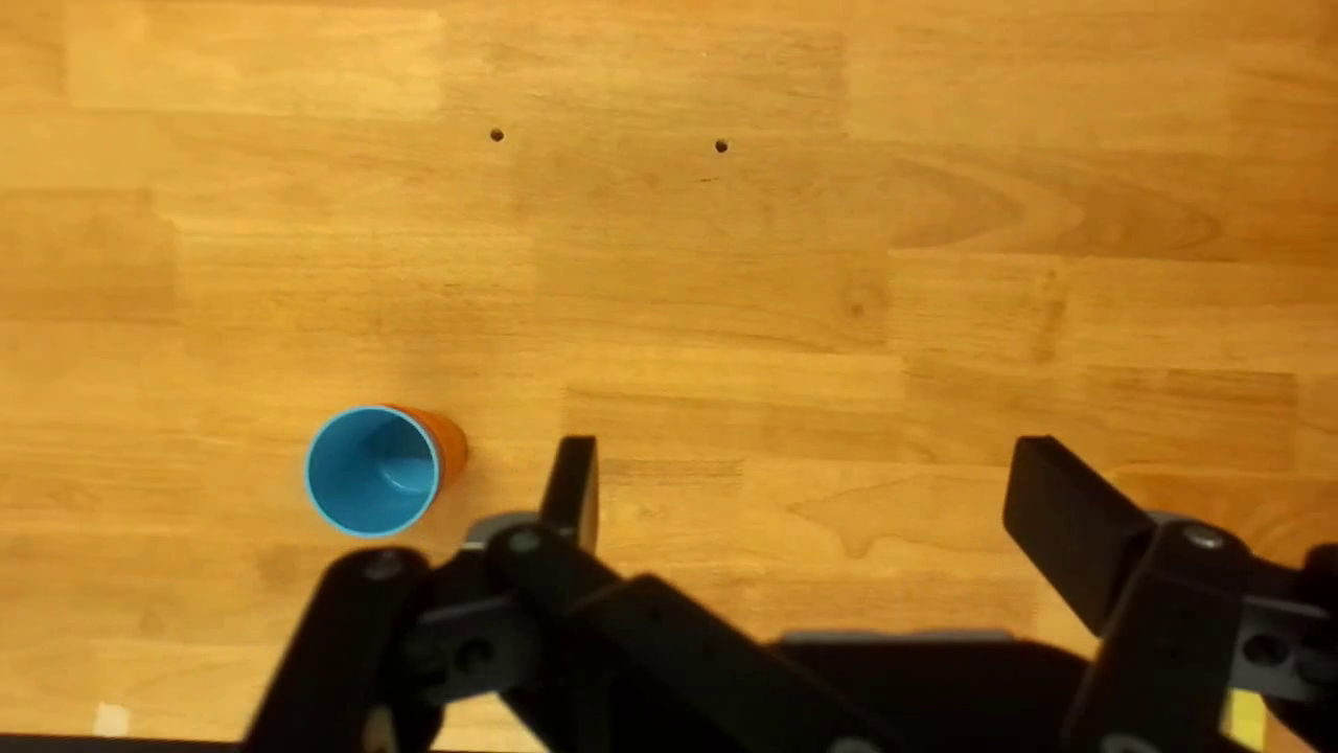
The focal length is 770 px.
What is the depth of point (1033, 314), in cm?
54.1
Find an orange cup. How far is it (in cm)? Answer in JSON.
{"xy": [453, 443], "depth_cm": 52.0}
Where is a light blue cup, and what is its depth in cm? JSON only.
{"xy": [366, 477], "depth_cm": 53.5}
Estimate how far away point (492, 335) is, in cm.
54.9
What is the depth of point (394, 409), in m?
0.47
